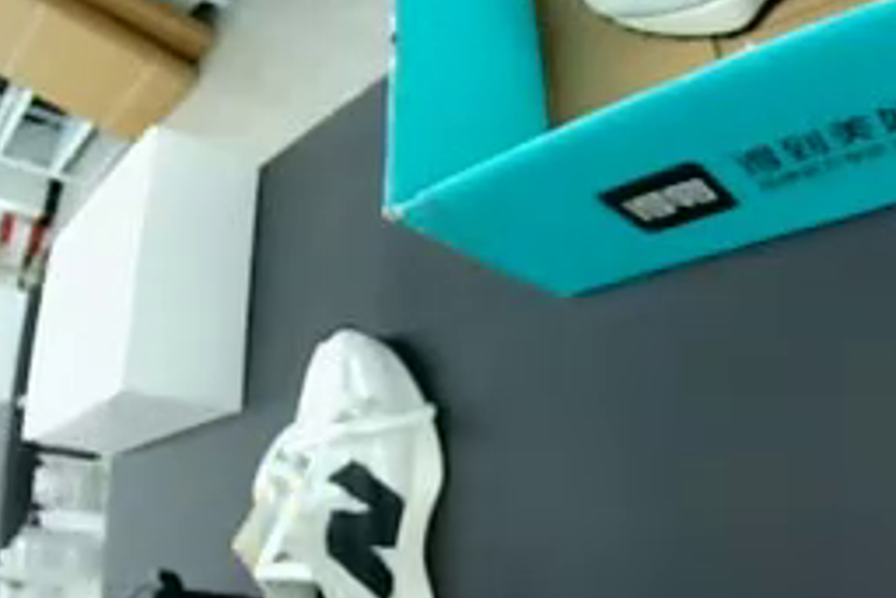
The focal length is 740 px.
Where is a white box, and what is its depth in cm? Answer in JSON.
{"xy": [141, 309], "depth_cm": 70.4}
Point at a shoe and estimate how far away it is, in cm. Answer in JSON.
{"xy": [330, 543], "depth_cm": 47.9}
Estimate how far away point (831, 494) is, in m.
0.33
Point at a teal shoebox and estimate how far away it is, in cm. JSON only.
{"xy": [663, 152], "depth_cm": 30.2}
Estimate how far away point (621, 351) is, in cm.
44.0
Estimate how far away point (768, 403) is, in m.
0.36
